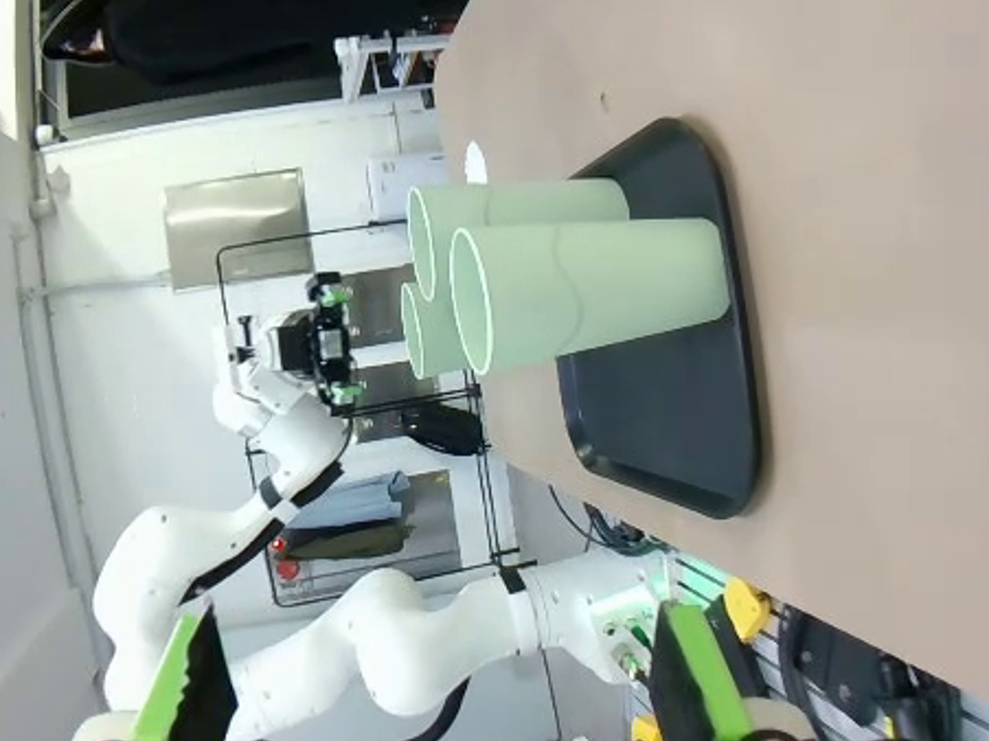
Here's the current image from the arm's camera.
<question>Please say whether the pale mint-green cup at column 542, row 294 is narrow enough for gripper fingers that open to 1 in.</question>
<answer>No</answer>
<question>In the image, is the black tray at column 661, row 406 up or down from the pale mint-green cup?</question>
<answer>Down</answer>
